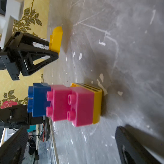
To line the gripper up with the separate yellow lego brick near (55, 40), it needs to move 3.1 centimetres left.
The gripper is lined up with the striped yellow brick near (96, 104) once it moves 2.8 centimetres right and 1.2 centimetres up.
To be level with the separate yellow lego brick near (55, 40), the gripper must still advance 15.0 centimetres.
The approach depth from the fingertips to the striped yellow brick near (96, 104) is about 2.1 centimetres.
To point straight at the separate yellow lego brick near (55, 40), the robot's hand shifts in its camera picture up.
